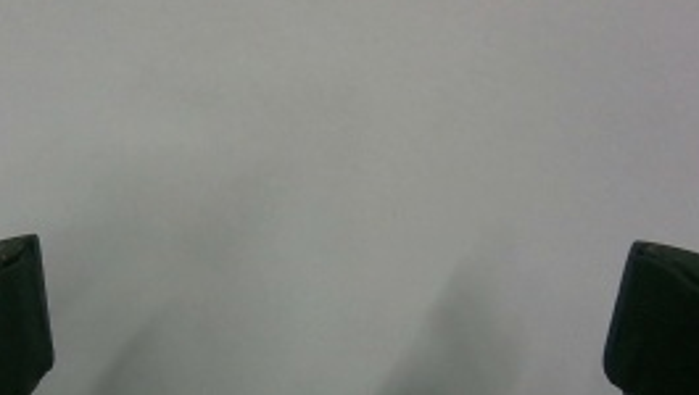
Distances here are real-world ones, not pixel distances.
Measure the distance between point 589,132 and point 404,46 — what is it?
0.061 meters

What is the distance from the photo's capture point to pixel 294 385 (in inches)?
4.54

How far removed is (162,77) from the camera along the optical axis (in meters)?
0.149

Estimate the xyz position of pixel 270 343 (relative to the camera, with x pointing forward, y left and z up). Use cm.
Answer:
(11.9, 1.7, -3.1)

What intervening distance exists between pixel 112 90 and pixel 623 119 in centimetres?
15.2

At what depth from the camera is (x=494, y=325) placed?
0.137m

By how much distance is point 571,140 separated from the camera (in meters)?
0.179

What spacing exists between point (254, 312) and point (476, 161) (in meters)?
0.077

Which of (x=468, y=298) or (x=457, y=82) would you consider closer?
(x=468, y=298)

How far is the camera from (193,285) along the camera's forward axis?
0.396ft

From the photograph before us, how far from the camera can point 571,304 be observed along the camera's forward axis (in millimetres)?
147

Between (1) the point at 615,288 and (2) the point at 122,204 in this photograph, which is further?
(1) the point at 615,288

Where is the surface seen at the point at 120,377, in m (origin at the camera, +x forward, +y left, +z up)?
(0.106, 0.045, -0.036)

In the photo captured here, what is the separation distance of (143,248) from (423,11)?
4.79 inches

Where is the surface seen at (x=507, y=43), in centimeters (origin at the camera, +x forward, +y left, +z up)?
(19.6, -5.0, 4.9)

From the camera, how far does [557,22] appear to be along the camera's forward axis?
20.9 centimetres

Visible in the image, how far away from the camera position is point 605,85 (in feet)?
0.646

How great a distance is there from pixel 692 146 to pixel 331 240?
4.92 inches

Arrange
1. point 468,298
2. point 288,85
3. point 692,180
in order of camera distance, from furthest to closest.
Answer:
point 692,180 > point 288,85 > point 468,298

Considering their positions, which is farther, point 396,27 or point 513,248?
point 396,27

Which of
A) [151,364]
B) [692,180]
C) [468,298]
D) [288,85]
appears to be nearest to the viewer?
[151,364]

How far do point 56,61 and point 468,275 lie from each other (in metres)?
0.117

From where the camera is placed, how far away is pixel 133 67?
0.487ft
